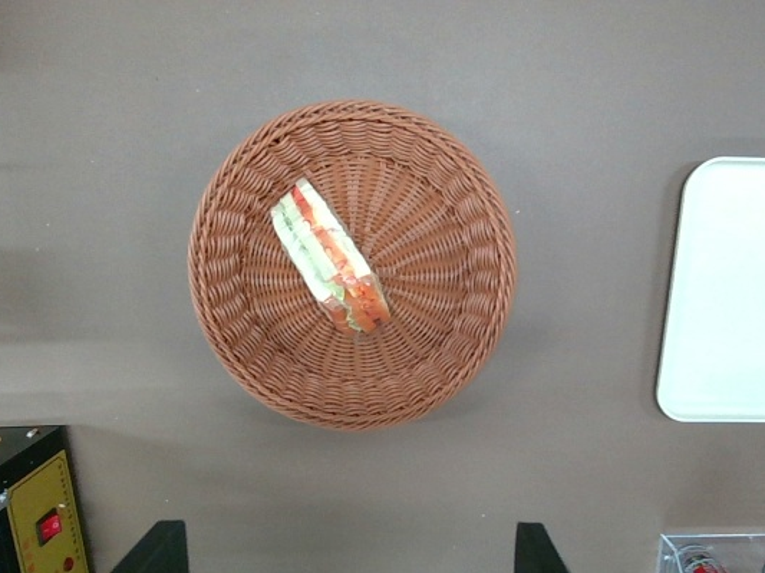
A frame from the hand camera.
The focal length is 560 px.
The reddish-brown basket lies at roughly 524 millimetres from the camera.
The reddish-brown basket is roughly 288 millimetres across.
